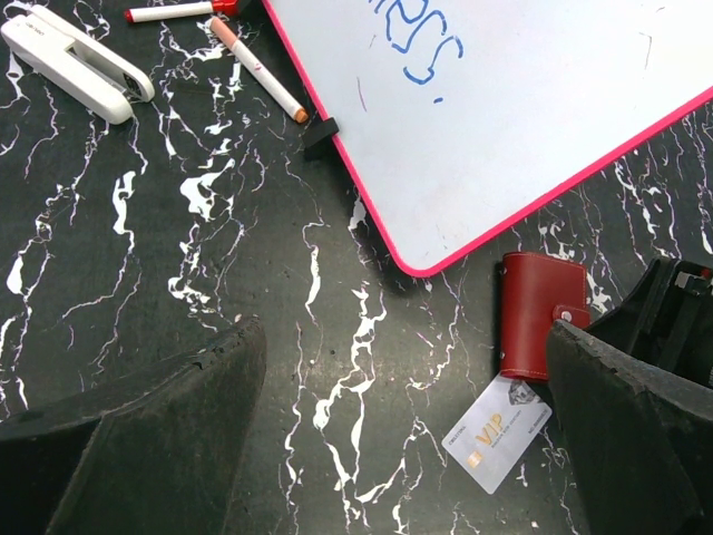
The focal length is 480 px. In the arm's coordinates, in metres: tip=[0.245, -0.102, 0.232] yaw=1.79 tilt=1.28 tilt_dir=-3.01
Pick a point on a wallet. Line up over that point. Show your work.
Wallet: at (544, 279)
Going straight down, the gripper lands at: (323, 407)
Gap right in the picture: about 0.170 m
Gap up in the picture: about 0.107 m
Picture right, in the arm's axes = (cos(yaw), sin(yaw)) = (cos(1.79), sin(1.79)) = (-0.217, 0.976)
Picture up, in the arm's axes = (-sin(yaw), cos(yaw)) = (-0.976, -0.217)
Move = gap right * picture right + gap up * picture up = 0.170 * (-0.217, 0.976) + 0.107 * (-0.976, -0.217) = (-0.141, 0.143) m
New position = tip + move = (0.245, -0.102) + (-0.141, 0.143) = (0.104, 0.041) m
Distance to move = sqrt((-0.141)^2 + 0.143^2) = 0.201 m
Lined up before moving (within 0.02 m)? 0.201 >= 0.02, so no
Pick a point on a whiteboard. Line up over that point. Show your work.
Whiteboard: at (488, 97)
Going straight down, the gripper lands at: (323, 407)
Gap right in the picture: about 0.082 m
Gap up in the picture: about 0.195 m
Picture right, in the arm's axes = (cos(yaw), sin(yaw)) = (cos(1.79), sin(1.79)) = (-0.217, 0.976)
Picture up, in the arm's axes = (-sin(yaw), cos(yaw)) = (-0.976, -0.217)
Move = gap right * picture right + gap up * picture up = 0.082 * (-0.217, 0.976) + 0.195 * (-0.976, -0.217) = (-0.208, 0.038) m
New position = tip + move = (0.245, -0.102) + (-0.208, 0.038) = (0.037, -0.064) m
Distance to move = sqrt((-0.208)^2 + 0.038^2) = 0.211 m
Lined up before moving (within 0.02 m)? 0.211 >= 0.02, so no
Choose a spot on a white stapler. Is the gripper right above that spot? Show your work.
White stapler: at (65, 55)
Going straight down, the gripper lands at: (323, 407)
Gap right in the picture: about -0.213 m
Gap up in the picture: about 0.242 m
Picture right, in the arm's axes = (cos(yaw), sin(yaw)) = (cos(1.79), sin(1.79)) = (-0.217, 0.976)
Picture up, in the arm's axes = (-sin(yaw), cos(yaw)) = (-0.976, -0.217)
Move = gap right * picture right + gap up * picture up = -0.213 * (-0.217, 0.976) + 0.242 * (-0.976, -0.217) = (-0.190, -0.260) m
New position = tip + move = (0.245, -0.102) + (-0.190, -0.260) = (0.055, -0.362) m
Distance to move = sqrt((-0.190)^2 + (-0.260)^2) = 0.322 m
Lined up (within 0.02 m)? 0.322 >= 0.02, so no
